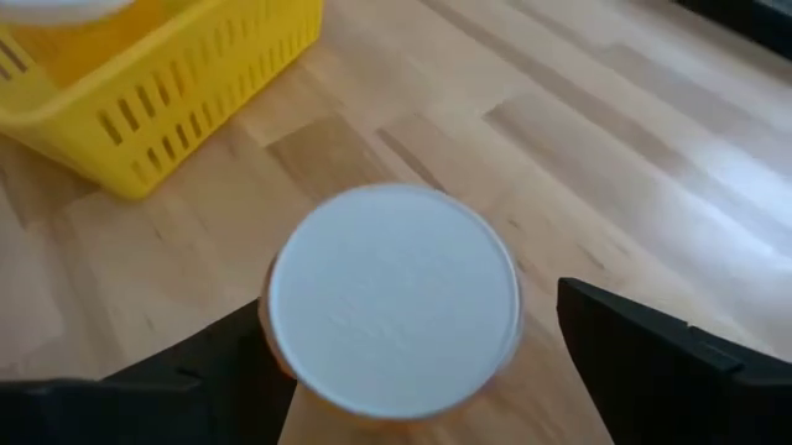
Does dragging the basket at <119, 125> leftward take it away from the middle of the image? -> yes
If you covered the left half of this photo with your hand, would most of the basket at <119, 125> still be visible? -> no
